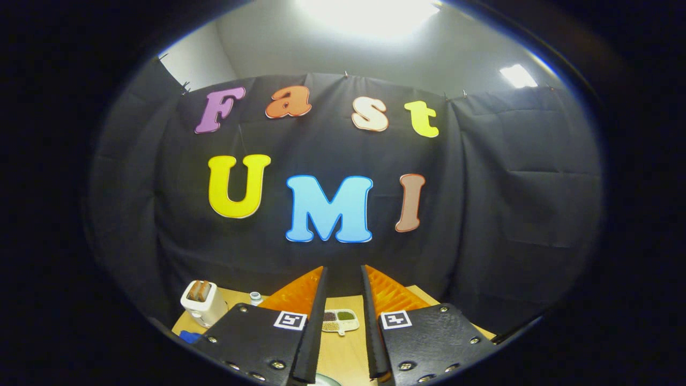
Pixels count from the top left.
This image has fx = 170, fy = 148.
Is the separation between the spot at 216,140 and the camera under 100 cm? Yes or no? -> yes
How far apart, point to point, are the spot at 305,181 and the spot at 461,279? Reply in plain English. -> They're about 92.9 cm apart.
i need the depth for the spot at 403,158
Reply in plain English. -> Roughly 67.9 cm.
How far off is the spot at 384,106 from the spot at 350,125? Reply in plain English. -> Roughly 20.5 cm.
At what distance from the camera does the spot at 341,297 appear? Reply in plain English. -> 69.3 cm, roughly.
What's the spatial distance between the spot at 341,297 and the spot at 403,158? Reply in plain English. -> ~77.9 cm
